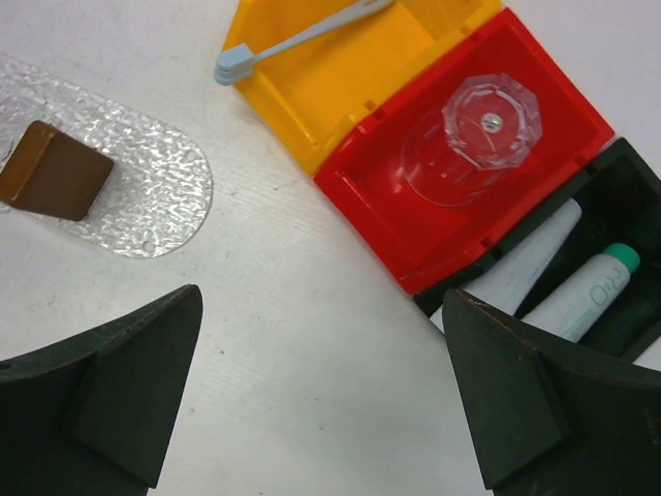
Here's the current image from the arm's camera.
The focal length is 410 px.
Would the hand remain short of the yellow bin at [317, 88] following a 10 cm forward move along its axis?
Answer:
yes
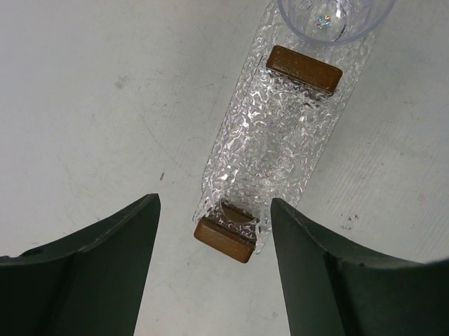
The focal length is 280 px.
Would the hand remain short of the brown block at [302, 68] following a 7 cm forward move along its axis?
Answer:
yes
